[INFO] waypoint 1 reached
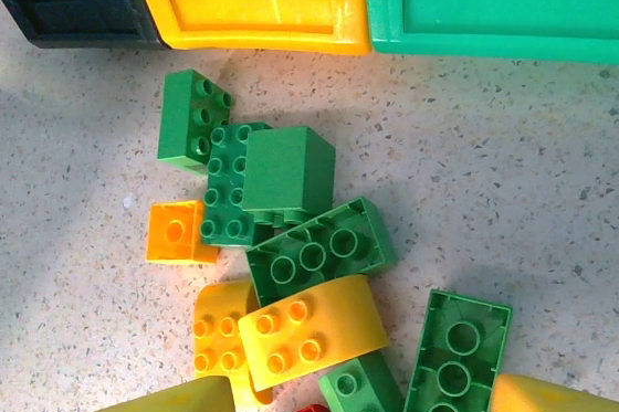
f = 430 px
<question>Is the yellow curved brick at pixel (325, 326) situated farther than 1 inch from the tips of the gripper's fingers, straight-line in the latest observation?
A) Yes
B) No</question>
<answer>A) Yes</answer>
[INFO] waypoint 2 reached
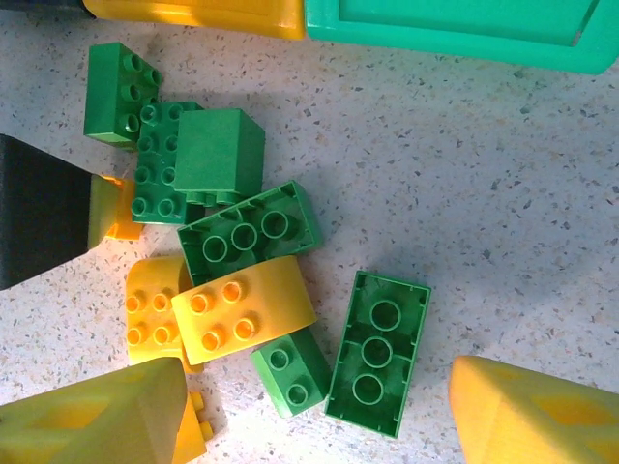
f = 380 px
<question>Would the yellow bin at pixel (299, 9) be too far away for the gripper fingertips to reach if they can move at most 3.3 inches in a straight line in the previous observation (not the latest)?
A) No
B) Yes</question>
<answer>B) Yes</answer>
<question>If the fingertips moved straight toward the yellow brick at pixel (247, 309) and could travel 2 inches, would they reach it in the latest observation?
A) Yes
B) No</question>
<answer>B) No</answer>
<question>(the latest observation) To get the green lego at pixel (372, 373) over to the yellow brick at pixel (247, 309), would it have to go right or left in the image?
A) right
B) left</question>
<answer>B) left</answer>
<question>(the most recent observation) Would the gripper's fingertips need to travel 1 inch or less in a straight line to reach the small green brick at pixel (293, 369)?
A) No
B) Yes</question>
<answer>A) No</answer>
